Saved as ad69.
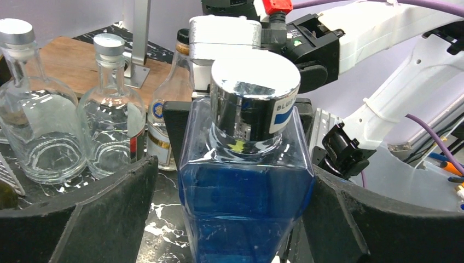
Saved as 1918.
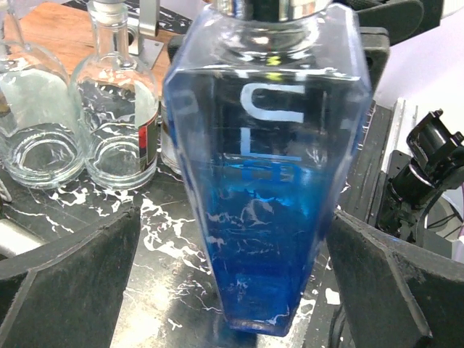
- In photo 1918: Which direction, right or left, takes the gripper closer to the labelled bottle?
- left
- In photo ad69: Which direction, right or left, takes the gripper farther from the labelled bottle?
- right
